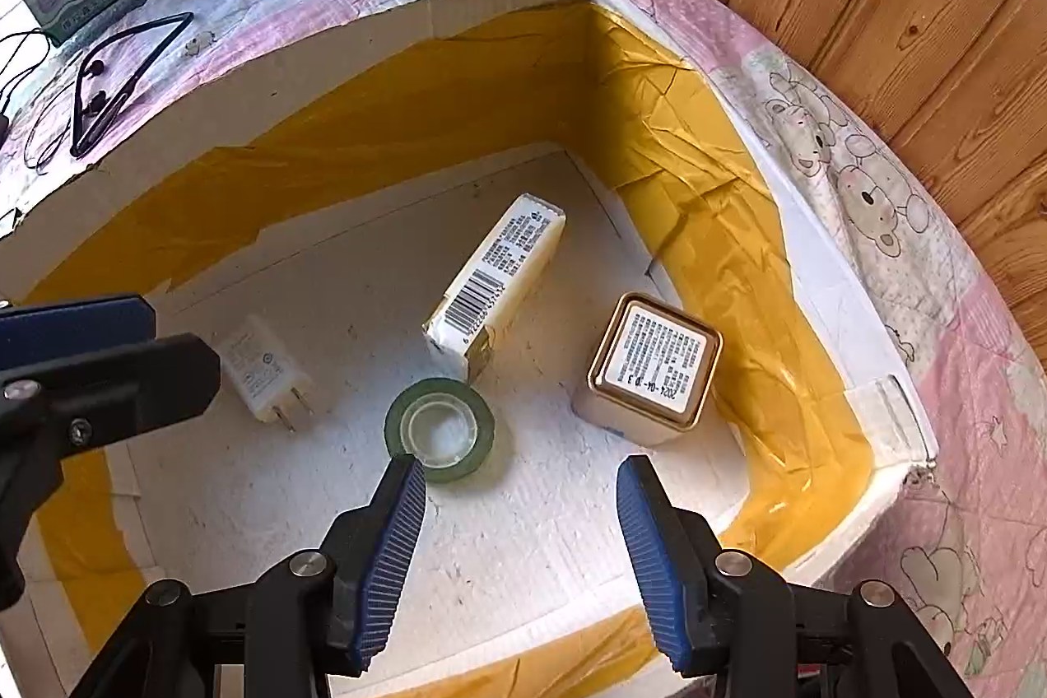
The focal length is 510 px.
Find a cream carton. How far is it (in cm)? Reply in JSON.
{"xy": [500, 281], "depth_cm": 19.3}
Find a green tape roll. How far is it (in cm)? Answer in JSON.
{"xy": [439, 429], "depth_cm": 22.3}
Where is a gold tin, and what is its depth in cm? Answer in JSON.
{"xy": [652, 367], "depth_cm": 19.0}
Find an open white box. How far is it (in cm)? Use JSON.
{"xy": [323, 50], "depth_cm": 15.8}
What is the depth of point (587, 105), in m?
0.23
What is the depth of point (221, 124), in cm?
16.0
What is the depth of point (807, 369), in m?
0.16
